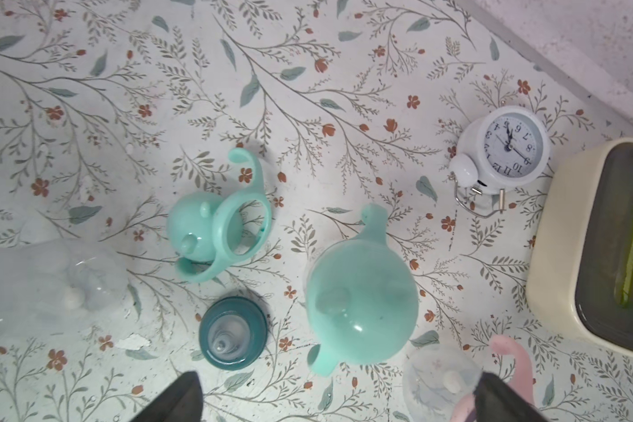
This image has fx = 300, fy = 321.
How much must you move, and which ways, to put your fingers on the white alarm clock seen at 502,146 in inches? No need to be exact. Spell it out.

Seven inches to the right / zero inches up / eleven inches forward.

